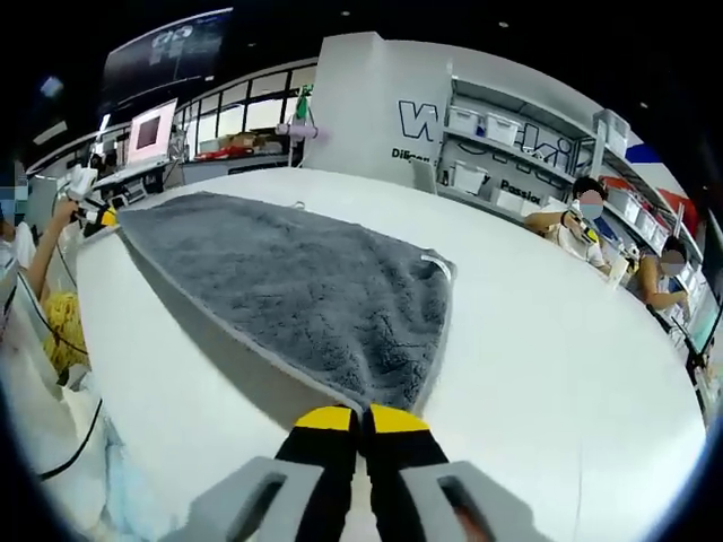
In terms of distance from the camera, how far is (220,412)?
0.389 feet

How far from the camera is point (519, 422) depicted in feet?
0.446

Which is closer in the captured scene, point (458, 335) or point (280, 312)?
point (280, 312)

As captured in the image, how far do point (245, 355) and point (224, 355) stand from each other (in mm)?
19

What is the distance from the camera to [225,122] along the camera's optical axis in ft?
10.797

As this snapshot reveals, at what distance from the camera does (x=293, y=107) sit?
2748 millimetres

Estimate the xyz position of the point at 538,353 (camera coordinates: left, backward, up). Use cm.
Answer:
(-19.7, -20.6, -7.1)

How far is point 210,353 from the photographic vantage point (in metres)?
0.153

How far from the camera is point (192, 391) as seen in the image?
0.124 metres

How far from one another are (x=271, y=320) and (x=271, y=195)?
1.695ft

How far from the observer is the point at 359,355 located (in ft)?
0.501

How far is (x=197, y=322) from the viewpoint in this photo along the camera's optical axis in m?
0.175

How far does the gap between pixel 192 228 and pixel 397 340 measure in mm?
349

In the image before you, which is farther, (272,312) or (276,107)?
(276,107)

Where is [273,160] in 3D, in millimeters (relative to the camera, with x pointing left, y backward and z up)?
(1003, -2259, 1469)

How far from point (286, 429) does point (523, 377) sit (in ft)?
0.681

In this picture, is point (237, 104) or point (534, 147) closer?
point (534, 147)

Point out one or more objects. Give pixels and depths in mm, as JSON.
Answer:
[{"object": "towel", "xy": [293, 283], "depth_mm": 208}]
